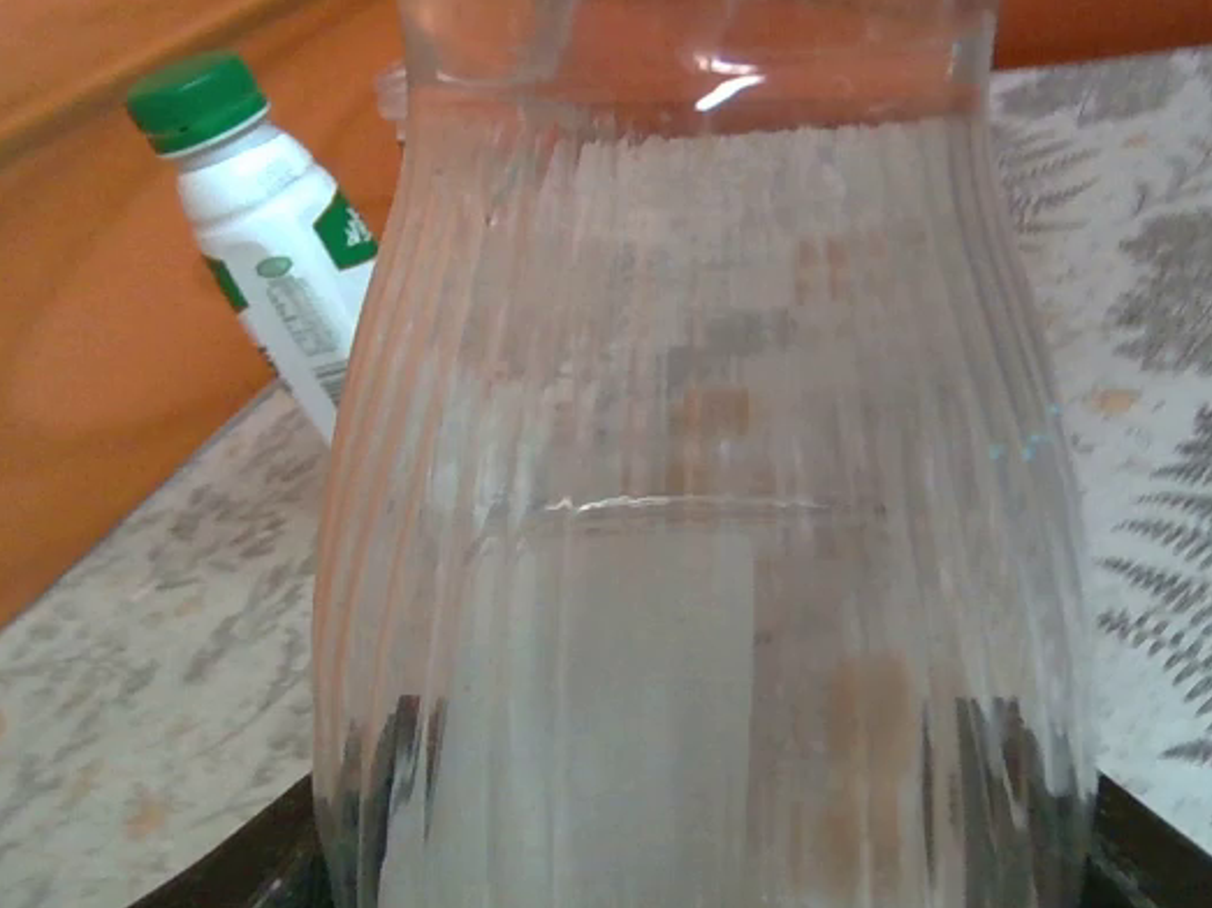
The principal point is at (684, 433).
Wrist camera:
Please provide the camera-relative position of the white printed bottle as an (x, y, z) triple in inches, using the convention x right, y down, z forward. [-5.3, -2.4, 12.1]
